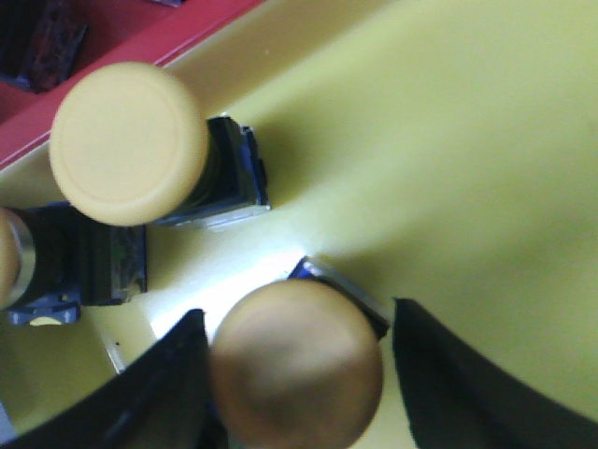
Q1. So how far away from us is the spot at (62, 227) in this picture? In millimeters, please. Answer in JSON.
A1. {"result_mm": 148}

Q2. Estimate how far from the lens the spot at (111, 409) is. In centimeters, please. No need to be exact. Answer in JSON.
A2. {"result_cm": 7}

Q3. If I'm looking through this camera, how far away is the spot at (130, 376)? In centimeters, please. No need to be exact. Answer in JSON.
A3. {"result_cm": 8}

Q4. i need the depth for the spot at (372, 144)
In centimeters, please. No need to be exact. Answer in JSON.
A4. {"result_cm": 18}

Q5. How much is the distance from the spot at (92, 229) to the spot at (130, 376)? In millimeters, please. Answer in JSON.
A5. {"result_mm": 86}

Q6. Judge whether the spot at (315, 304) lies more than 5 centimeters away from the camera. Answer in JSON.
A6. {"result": true}

